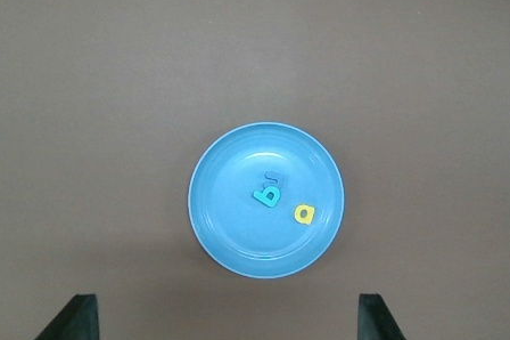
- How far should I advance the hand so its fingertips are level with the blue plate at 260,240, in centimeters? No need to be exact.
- 40 centimeters.
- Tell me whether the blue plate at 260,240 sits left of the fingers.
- No.
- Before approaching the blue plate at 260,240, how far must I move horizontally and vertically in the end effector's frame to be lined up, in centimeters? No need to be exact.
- Right by 1 centimeter, down by 11 centimeters.
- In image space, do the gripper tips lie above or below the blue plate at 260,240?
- The gripper tips appear below the blue plate at 260,240 in the picture.
